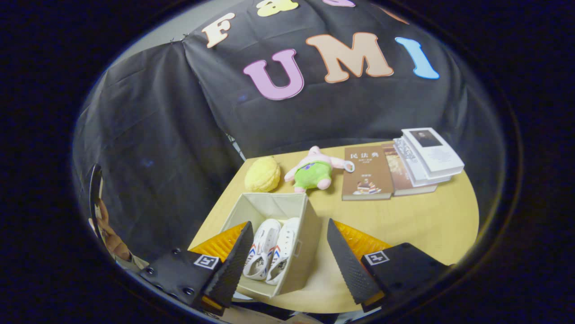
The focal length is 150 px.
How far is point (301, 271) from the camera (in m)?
0.241
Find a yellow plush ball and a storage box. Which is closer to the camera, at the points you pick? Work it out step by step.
Yellow plush ball: at (262, 175), depth ~ 57.4 cm
Storage box: at (287, 216), depth ~ 41.4 cm
Depths: 41.4 < 57.4
Closer to the camera: storage box
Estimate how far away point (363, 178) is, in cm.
45.1
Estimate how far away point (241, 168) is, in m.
0.852
